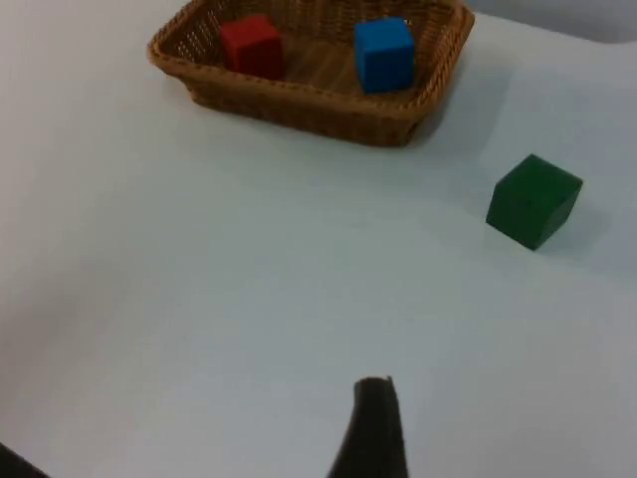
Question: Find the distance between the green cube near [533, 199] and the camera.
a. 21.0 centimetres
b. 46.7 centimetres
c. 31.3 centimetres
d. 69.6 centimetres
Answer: b

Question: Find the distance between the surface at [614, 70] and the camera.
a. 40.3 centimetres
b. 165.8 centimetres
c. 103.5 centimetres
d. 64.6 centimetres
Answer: d

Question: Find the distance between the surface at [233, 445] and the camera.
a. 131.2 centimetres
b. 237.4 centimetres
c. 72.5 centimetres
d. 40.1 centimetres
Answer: d

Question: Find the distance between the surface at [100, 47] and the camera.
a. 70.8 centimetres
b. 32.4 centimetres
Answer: a

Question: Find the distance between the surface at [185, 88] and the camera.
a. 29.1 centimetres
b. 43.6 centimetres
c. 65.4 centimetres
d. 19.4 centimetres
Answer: c

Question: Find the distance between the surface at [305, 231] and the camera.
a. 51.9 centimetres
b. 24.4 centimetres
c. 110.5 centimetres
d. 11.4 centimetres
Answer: a

